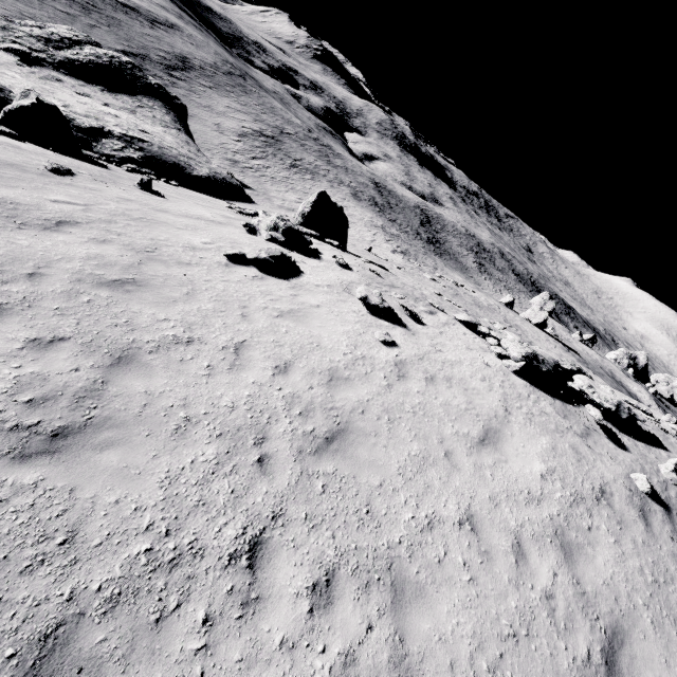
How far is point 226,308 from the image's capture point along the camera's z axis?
8625 millimetres

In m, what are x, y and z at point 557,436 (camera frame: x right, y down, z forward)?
(6.06, 2.70, 9.35)

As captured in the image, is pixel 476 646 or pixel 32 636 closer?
pixel 32 636

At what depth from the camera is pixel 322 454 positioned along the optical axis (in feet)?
20.5

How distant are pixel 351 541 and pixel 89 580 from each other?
3389mm

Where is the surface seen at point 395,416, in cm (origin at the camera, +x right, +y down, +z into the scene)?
(129, 178, 773)

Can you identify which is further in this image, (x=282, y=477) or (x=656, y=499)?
(x=656, y=499)

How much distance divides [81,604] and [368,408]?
5369 mm

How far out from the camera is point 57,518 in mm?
4012

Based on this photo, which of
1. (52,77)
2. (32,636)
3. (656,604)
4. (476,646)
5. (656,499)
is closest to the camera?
(32,636)

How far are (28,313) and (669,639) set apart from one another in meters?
13.0

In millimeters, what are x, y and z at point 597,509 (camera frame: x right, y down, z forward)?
(5987, 3955, 7836)

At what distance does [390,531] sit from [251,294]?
22.3 ft

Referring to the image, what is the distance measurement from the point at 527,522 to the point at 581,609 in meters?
1.49

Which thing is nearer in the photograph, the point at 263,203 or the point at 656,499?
the point at 656,499

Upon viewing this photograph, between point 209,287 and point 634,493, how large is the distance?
12288 mm

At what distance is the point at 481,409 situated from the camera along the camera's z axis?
920 centimetres

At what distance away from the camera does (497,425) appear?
8.96m

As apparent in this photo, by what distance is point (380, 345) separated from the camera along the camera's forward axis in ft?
31.8

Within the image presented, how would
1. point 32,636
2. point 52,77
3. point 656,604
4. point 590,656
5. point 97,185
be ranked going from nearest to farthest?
point 32,636 → point 590,656 → point 656,604 → point 97,185 → point 52,77

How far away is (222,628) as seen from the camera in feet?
13.0

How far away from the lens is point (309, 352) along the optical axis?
27.2ft

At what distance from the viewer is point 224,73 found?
69938mm
